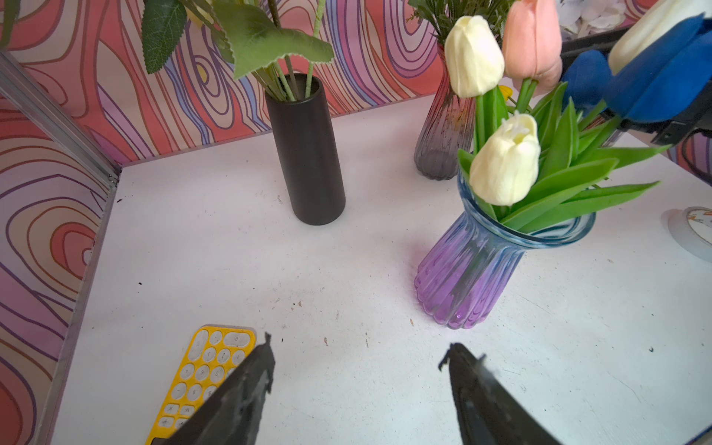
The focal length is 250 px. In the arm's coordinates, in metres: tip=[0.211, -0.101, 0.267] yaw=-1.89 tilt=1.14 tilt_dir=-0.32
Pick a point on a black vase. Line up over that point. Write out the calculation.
Black vase: pixel (307, 154)
Going straight down, the gripper lands at: (355, 405)
Gap right in the image ≈ -0.065 m
Gap up in the image ≈ 0.247 m
Image right, in the arm's axes = (cos(yaw), sin(yaw)) = (cos(-1.89), sin(-1.89)) = (-0.314, -0.949)
Image up, in the arm's axes = (-sin(yaw), cos(yaw)) = (0.949, -0.314)
Move = gap right · image right + gap up · image up = -0.065 · (-0.314, -0.949) + 0.247 · (0.949, -0.314) = (0.255, -0.016) m
Goal = tip + move = (0.211, -0.101) + (0.255, -0.016) = (0.466, -0.117) m
Length of the move = √(0.255² + (-0.016)²) = 0.256 m
Lined up already (within 0.02 m)? 0.256 ≥ 0.02, so no
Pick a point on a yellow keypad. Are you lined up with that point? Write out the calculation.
Yellow keypad: pixel (208, 370)
Going straight down, the gripper lands at: (355, 405)
Gap right in the image ≈ -0.186 m
Gap up in the image ≈ 0.034 m
Image right, in the arm's axes = (cos(yaw), sin(yaw)) = (cos(-1.89), sin(-1.89)) = (-0.314, -0.949)
Image up, in the arm's axes = (-sin(yaw), cos(yaw)) = (0.949, -0.314)
Move = gap right · image right + gap up · image up = -0.186 · (-0.314, -0.949) + 0.034 · (0.949, -0.314) = (0.091, 0.166) m
Goal = tip + move = (0.211, -0.101) + (0.091, 0.166) = (0.302, 0.065) m
Length of the move = √(0.091² + 0.166²) = 0.189 m
Lined up (within 0.02 m)? 0.189 ≥ 0.02, so no
